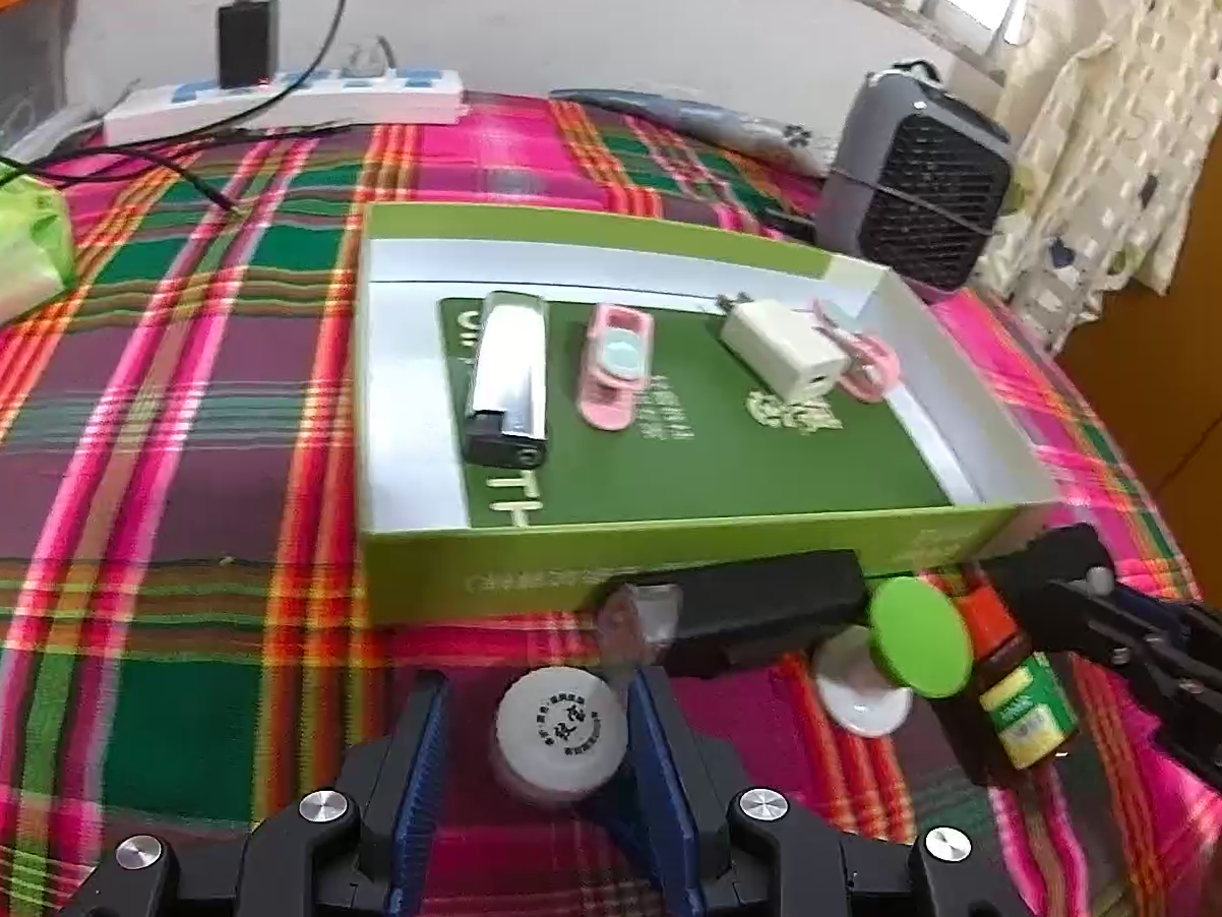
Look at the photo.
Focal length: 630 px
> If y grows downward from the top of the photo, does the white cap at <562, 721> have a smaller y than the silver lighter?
no
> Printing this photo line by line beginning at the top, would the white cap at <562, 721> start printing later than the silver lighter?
yes
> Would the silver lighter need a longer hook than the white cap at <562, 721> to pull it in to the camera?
yes
